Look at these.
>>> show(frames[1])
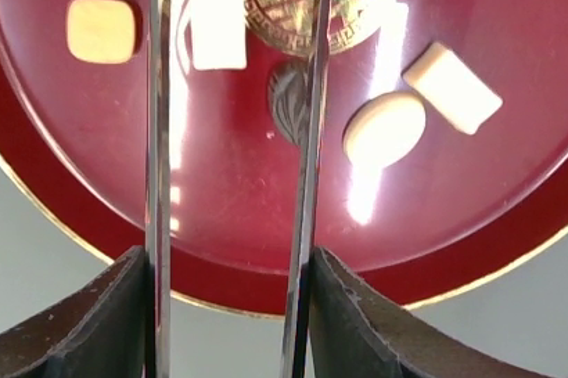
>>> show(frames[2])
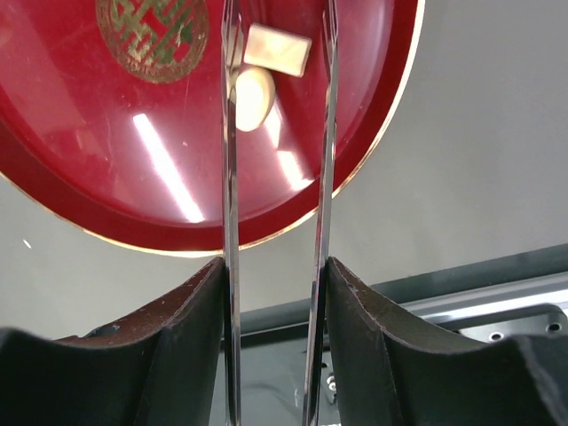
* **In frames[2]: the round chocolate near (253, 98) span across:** 2.3 centimeters
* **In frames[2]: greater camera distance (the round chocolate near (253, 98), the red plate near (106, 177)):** The red plate
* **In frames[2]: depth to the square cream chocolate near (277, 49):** 19.4 centimeters
